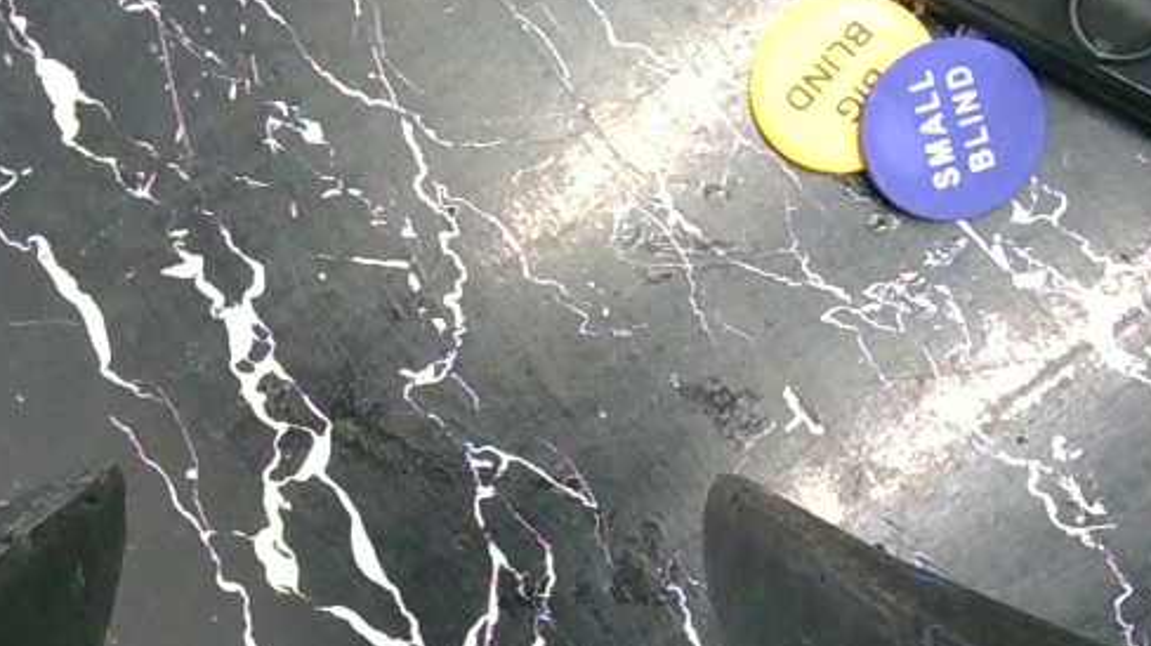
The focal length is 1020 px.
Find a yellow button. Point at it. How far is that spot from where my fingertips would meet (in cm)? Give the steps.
Where the fingertips would meet: at (408, 492), depth ≈ 14.9 cm
Yellow button: at (843, 36), depth ≈ 27.5 cm
Forward = object depth - fingertip depth = 27.5 - 14.9 = 12.6 cm
Right of the fingertips ≈ 11.6 cm
Down from the fingertips ≈ -10.8 cm
Distance = √(forward² + right² + down²) = √(12.6² + 11.6² + (-10.8)²) = 20.2 cm
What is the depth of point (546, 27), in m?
0.293
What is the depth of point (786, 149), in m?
0.279
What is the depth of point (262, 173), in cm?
31.2
